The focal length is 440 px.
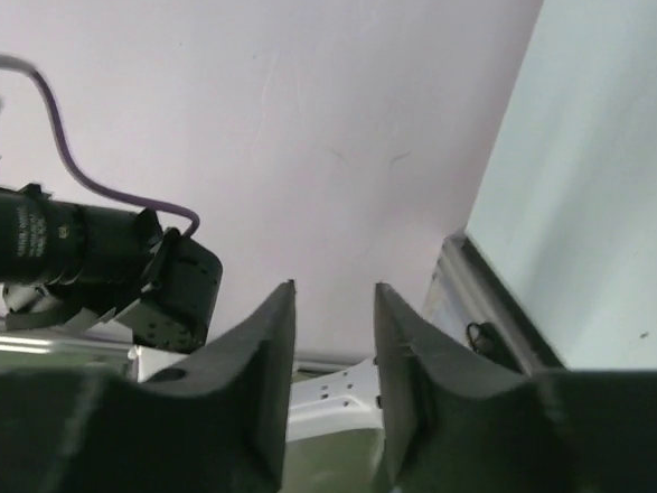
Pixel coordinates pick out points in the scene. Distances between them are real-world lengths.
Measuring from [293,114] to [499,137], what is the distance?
0.955 ft

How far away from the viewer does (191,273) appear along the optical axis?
34.1cm

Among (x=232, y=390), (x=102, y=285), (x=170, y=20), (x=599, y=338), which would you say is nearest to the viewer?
(x=232, y=390)

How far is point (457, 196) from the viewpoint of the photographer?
0.700 metres

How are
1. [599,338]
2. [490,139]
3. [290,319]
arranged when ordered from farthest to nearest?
[490,139], [599,338], [290,319]

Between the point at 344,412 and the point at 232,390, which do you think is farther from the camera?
the point at 344,412

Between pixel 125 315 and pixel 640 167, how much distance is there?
1.374 ft

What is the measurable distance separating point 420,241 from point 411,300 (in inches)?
4.81

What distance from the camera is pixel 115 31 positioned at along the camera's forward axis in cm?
56.4

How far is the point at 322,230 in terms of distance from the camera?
717 mm

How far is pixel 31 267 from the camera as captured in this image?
25.9cm

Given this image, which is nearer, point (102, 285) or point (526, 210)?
point (102, 285)

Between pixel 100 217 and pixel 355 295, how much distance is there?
53.6 centimetres

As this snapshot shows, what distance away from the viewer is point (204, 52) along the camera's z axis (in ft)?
1.915

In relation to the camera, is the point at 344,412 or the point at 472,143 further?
the point at 472,143

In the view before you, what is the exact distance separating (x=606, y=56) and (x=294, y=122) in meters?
0.389

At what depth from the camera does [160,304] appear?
314mm

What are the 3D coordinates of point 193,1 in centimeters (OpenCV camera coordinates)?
(-17.4, -31.4, 55.7)

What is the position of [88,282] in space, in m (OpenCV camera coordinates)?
(-0.164, 0.025, 0.302)

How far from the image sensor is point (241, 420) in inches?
2.97

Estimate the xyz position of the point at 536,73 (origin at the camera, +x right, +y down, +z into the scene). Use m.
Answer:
(0.254, -0.211, 0.521)

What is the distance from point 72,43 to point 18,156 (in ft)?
0.613

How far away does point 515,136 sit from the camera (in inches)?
21.79
